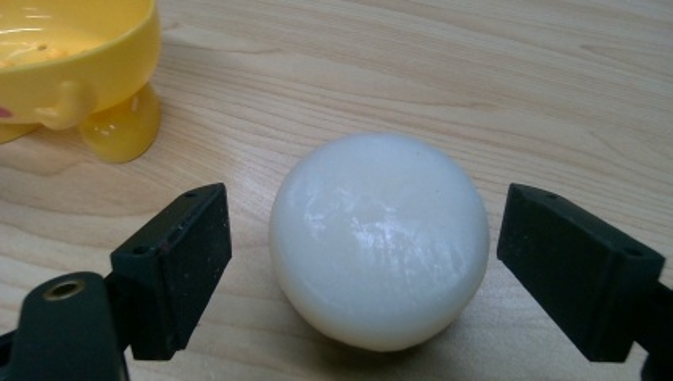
Input: Compute the depth of the white ball at (380, 238) in camera coordinates. Tell me briefly.
Output: Roughly 9.3 centimetres.
Input: What's the depth of point (110, 99) in this frame? Tell me briefly.
Output: It's 12.3 centimetres away.
Input: Between point (61, 191) and point (283, 210), what's closest to the camera? Tell me briefly.
Output: I'd say point (283, 210).
Input: closer one? point (18, 296) / point (392, 50)
Tell me briefly.
Output: That would be point (18, 296).
Input: For the log: distance between the white ball at (380, 238) and point (283, 210)? Tell me briefly.
Output: Best guess: 2.9 centimetres.
